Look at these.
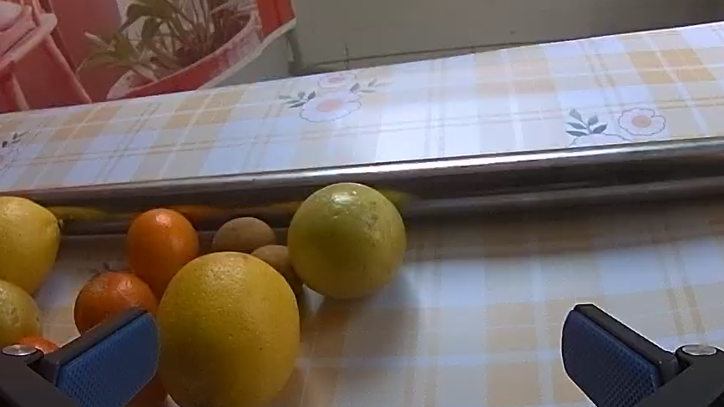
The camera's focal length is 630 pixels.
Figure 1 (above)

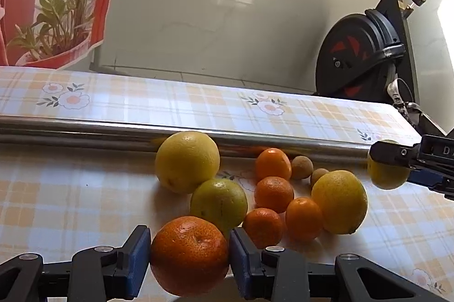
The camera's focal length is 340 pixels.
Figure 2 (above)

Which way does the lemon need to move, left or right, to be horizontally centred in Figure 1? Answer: right
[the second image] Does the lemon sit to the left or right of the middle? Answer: right
